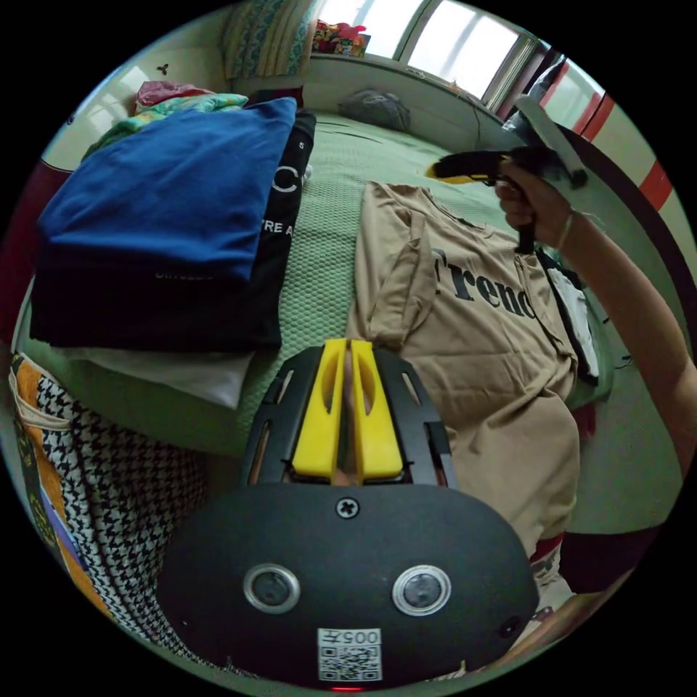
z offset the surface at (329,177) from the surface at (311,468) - 228 mm
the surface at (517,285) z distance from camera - 329 mm
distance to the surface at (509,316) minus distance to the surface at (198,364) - 135 mm
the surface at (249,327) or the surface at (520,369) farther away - The surface at (520,369)
